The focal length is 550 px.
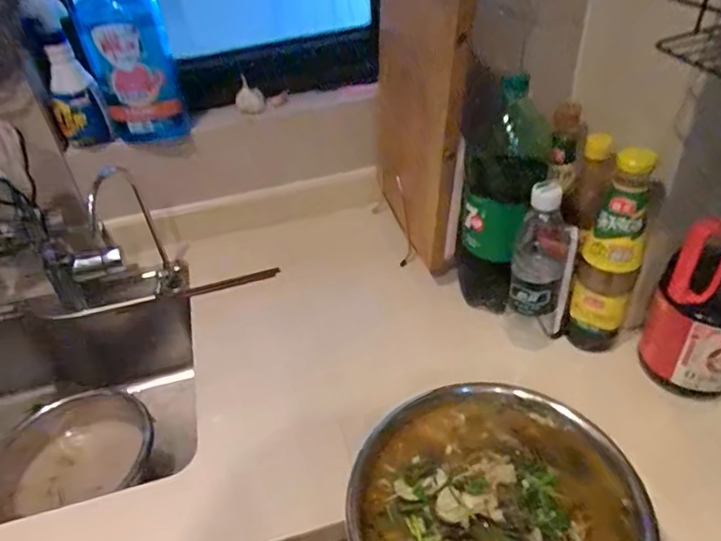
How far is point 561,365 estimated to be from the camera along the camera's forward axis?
71.1cm

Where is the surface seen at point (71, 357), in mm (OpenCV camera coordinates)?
(-498, 150, 952)

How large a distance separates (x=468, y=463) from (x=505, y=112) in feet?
1.212

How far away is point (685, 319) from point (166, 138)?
747 mm

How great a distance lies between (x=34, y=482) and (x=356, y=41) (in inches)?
34.34

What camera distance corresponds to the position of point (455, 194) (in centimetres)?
71.5

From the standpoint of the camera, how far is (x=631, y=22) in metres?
0.678

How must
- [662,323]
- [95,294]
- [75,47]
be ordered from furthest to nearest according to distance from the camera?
[95,294] > [75,47] > [662,323]

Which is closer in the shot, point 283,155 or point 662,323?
point 662,323

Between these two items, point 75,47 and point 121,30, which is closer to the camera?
point 121,30

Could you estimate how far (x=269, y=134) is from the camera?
936mm

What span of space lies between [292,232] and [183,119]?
0.902 feet

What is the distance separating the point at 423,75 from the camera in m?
0.913

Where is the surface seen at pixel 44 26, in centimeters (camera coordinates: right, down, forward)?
(-44.7, -34.6, 78.1)

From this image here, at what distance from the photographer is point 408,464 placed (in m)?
0.519

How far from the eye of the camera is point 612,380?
0.684m

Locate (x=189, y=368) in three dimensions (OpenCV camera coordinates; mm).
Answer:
(-304, 175, 984)

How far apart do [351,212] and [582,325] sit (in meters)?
0.459

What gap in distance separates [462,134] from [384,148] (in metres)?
0.402

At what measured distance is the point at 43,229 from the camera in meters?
0.823

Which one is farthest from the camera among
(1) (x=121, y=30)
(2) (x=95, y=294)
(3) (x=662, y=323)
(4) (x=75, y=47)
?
(2) (x=95, y=294)

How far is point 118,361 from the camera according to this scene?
968 millimetres

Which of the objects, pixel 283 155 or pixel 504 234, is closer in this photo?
pixel 504 234
